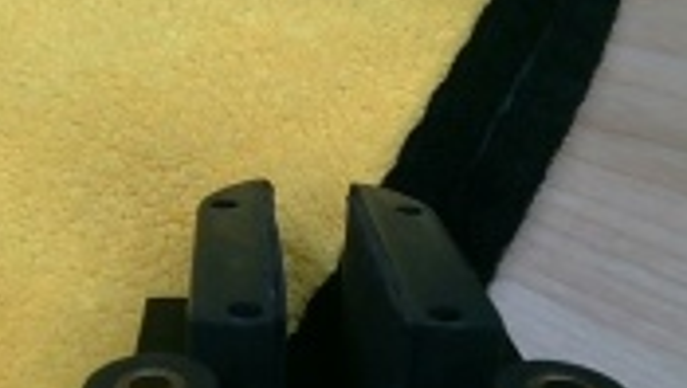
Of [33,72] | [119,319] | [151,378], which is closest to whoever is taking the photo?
[151,378]

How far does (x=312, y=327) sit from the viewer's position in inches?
3.84

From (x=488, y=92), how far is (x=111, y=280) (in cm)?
5.8

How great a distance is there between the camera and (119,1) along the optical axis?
12.6cm

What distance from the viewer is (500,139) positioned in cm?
11.7

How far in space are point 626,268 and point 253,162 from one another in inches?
2.25

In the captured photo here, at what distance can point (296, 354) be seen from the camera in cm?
9.6

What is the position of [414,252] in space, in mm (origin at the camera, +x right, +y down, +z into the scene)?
(7, 6, 84)

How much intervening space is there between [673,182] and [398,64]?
4.7 centimetres

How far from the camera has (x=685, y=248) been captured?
5.16 inches

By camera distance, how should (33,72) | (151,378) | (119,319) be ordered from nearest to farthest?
1. (151,378)
2. (119,319)
3. (33,72)

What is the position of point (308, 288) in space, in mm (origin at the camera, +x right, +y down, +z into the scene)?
(-4, 11, 100)

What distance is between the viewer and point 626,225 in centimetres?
13.2

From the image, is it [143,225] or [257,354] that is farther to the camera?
[143,225]

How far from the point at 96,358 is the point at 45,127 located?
0.034 meters

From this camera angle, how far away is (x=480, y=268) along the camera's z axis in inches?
4.56

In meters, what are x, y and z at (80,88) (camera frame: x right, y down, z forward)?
(-0.036, -0.014, 0.114)

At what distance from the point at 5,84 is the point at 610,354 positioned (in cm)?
9.0

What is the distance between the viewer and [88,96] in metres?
0.113

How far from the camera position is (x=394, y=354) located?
0.248ft

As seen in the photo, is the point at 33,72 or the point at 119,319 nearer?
the point at 119,319
